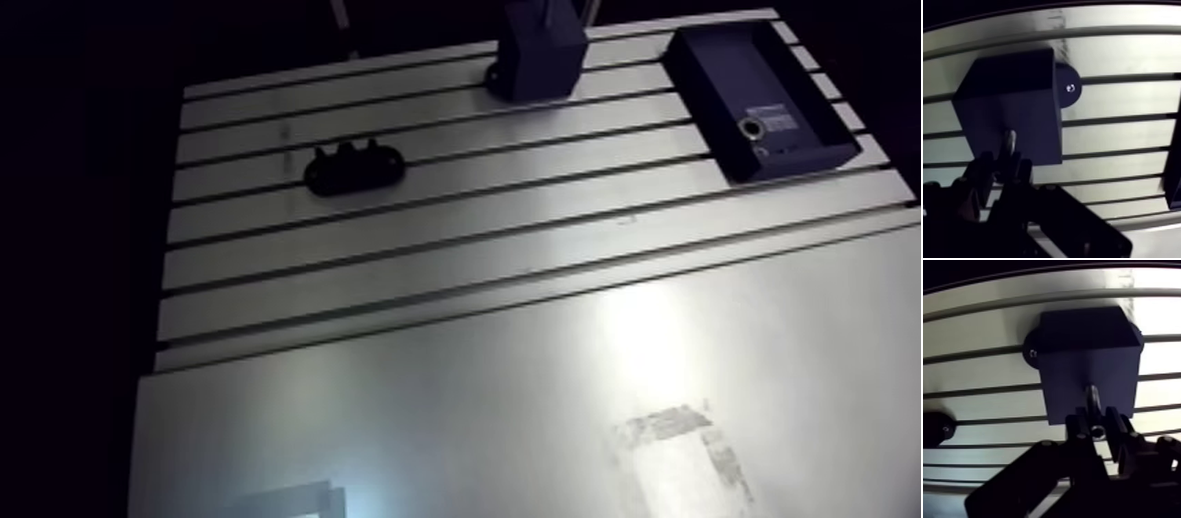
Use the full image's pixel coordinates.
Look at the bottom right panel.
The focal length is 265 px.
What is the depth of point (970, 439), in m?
0.355
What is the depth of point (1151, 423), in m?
0.329
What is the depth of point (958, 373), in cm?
28.2
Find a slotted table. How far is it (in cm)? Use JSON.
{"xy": [966, 377], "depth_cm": 28.4}
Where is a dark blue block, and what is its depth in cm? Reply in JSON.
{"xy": [1085, 349], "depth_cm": 18.0}
